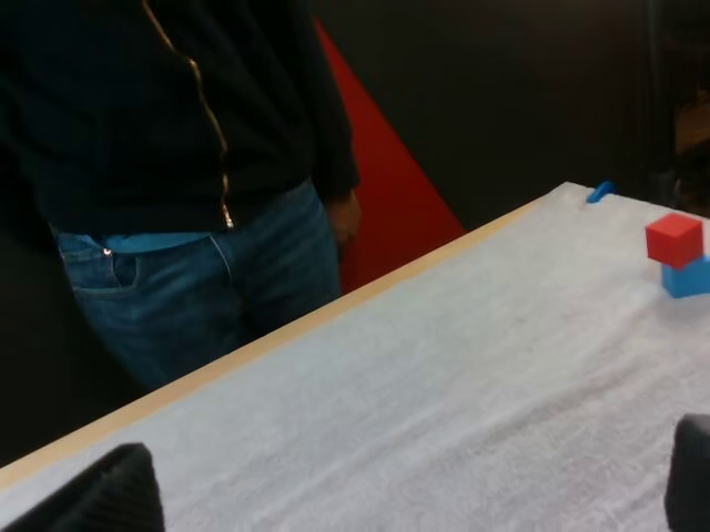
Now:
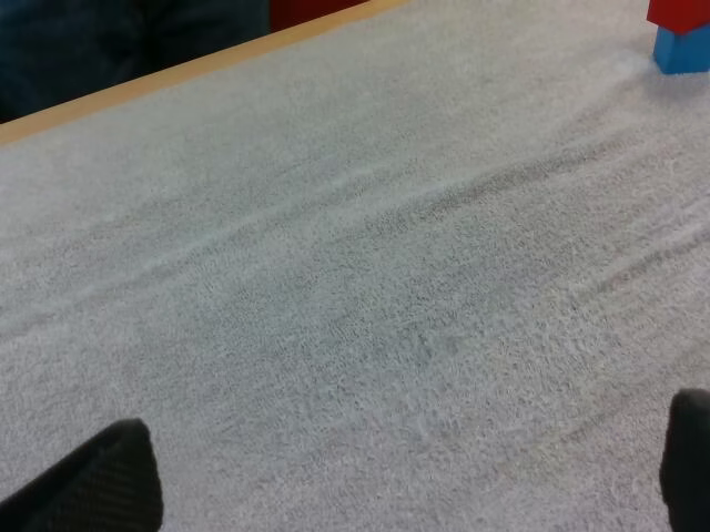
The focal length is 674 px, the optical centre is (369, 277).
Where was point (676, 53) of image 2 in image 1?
[677, 282]
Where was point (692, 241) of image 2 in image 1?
out of view
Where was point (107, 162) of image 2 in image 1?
[219, 426]
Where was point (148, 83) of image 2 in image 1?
[248, 352]
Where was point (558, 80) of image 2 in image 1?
[581, 314]
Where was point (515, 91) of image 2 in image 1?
[545, 328]
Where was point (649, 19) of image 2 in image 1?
[650, 256]
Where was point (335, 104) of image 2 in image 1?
[397, 355]
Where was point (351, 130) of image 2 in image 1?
[411, 377]
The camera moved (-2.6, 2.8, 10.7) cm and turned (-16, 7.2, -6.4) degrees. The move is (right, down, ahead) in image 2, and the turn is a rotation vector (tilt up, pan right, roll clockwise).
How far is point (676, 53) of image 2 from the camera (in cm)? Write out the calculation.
In image 1: (677, 282)
Lens distortion: small
With the camera's turn undone = (677, 282) rotated by (16, -7.2, 6.4) degrees = (595, 124)
Disparity in x = 595 - 676 = -81 px
Pixels from centre = 595 - 369 = 226 px
Depth = (focal length · move right - pixels from centre · move ahead) / disparity = (674 · (-2.6) - 226 · 10.7) / (-81) = (-1752.4 - 2418.2) / (-81) = -4170.6 / (-81) = 51.5 cm
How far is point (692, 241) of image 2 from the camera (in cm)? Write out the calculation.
In image 1: out of view, so can't triangulate
Estimated depth ≈ 40.6 cm
